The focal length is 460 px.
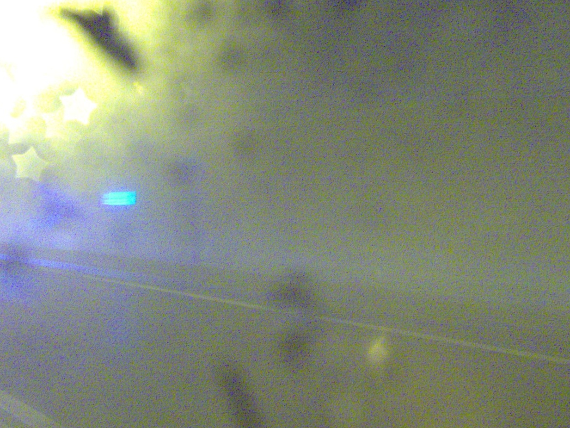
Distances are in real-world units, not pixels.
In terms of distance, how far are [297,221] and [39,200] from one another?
27.6 feet

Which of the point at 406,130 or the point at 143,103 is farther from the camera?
the point at 143,103

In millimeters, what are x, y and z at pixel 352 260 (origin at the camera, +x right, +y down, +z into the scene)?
(982, 666, 7120)

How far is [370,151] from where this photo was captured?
7.09m

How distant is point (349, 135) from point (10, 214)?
11.0 metres

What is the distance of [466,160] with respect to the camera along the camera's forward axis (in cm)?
641

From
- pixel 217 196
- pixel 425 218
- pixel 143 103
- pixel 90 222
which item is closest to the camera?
pixel 425 218

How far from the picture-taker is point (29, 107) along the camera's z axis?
468 inches

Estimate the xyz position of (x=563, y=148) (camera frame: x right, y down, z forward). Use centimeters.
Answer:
(321, -76, 590)

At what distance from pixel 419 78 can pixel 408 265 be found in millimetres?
2519

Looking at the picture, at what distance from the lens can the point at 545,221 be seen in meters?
5.94

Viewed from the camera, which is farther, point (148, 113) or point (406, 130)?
point (148, 113)

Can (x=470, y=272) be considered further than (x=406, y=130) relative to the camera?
No

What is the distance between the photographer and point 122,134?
400 inches

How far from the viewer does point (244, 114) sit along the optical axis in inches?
325

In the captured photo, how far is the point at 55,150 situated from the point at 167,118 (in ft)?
14.7

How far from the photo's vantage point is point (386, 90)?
6.87 m

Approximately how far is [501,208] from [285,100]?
3551 mm

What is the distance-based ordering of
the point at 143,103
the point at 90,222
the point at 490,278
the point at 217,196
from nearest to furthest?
the point at 490,278 < the point at 217,196 < the point at 143,103 < the point at 90,222

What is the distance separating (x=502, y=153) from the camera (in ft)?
20.3

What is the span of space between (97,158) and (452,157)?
8.00 metres

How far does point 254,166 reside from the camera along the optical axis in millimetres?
8227

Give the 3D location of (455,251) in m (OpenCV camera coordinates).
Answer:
(2.17, 0.46, 6.40)
